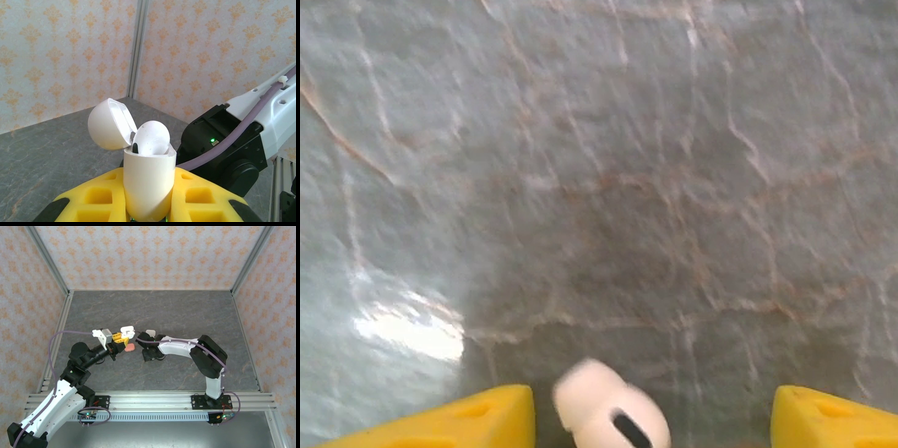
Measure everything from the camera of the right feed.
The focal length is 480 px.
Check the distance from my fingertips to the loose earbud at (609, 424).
The loose earbud at (609, 424) sits 0.5 in from the gripper's fingertips.
